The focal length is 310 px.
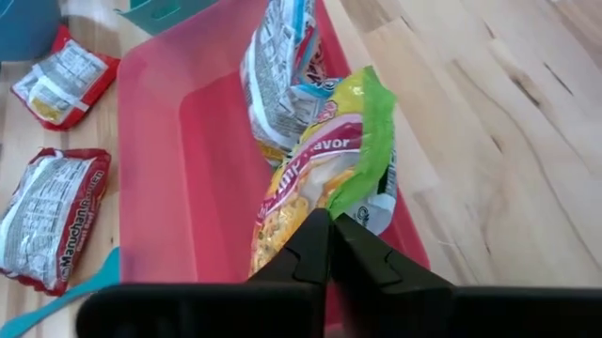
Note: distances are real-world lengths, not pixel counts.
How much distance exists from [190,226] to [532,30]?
317mm

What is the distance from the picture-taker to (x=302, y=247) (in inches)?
2.90

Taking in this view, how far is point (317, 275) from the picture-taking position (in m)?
0.061

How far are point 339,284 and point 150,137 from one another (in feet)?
0.813

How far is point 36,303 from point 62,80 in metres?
0.242

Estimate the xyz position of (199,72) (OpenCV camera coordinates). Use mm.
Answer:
(-101, -98, 307)

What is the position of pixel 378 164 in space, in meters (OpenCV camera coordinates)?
(0.033, -0.002, 0.128)

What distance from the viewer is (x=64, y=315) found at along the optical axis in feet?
0.954

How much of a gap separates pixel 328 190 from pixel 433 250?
120mm

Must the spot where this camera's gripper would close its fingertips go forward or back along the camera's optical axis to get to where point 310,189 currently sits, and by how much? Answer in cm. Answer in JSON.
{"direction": "forward", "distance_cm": 2.3}

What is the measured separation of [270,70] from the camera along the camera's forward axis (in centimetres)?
20.9

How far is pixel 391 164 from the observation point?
133 millimetres

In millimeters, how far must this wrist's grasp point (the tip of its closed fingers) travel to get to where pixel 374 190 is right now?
29

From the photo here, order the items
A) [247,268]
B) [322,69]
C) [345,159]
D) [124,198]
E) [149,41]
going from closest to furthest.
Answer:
[345,159] → [322,69] → [124,198] → [247,268] → [149,41]

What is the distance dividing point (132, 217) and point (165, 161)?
77mm

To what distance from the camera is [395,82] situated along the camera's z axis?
0.251 metres

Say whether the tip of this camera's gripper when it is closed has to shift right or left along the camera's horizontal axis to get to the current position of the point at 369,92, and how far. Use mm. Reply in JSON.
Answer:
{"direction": "right", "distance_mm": 22}

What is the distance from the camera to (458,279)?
0.195 meters

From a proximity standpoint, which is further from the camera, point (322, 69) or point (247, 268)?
point (247, 268)

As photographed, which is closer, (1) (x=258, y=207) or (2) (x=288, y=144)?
(2) (x=288, y=144)

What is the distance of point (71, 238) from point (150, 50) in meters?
0.193

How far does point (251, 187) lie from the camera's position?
266mm

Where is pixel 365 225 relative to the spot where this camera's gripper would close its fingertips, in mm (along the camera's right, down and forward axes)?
(15, 3, 12)

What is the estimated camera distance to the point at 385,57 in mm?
261

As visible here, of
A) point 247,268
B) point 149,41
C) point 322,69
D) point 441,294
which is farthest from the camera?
point 149,41

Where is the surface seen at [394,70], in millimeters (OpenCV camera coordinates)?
(78, -83, 254)

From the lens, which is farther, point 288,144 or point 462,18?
point 462,18
